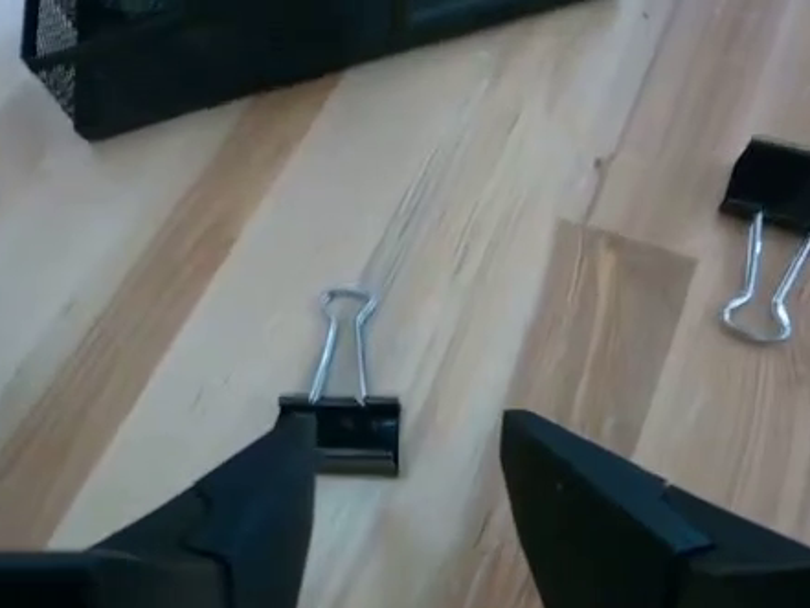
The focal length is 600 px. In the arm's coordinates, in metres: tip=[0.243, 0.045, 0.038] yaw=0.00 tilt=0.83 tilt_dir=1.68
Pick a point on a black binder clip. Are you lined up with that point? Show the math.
Black binder clip: pixel (355, 427)
Going straight down, the gripper lands at: (422, 498)
Gap right in the image ≈ -0.017 m
Gap up in the image ≈ 0.018 m
Image right, in the arm's axes = (cos(yaw), sin(yaw)) = (cos(0.00), sin(0.00)) = (1.000, 0.000)
Image up, in the arm's axes = (-sin(yaw), cos(yaw)) = (0.000, 1.000)
Move = gap right × image right + gap up × image up = -0.017 × (1.000, 0.000) + 0.018 × (0.000, 1.000) = (-0.017, 0.018) m
New position = tip + move = (0.243, 0.045) + (-0.017, 0.018) = (0.226, 0.063) m
Length of the move = √((-0.017)² + 0.018²) = 0.025 m
Lined up (within 0.02 m)? 0.025 ≥ 0.02, so no
